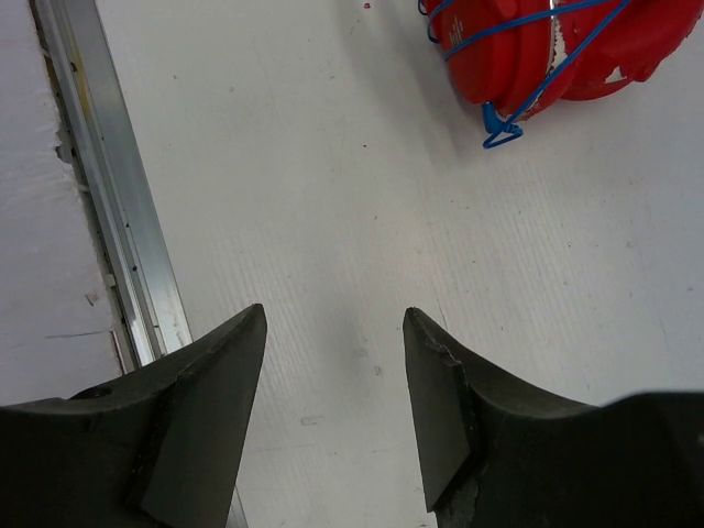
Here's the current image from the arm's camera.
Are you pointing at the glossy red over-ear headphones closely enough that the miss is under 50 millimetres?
Nope.

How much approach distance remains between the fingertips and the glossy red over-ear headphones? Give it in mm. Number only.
124

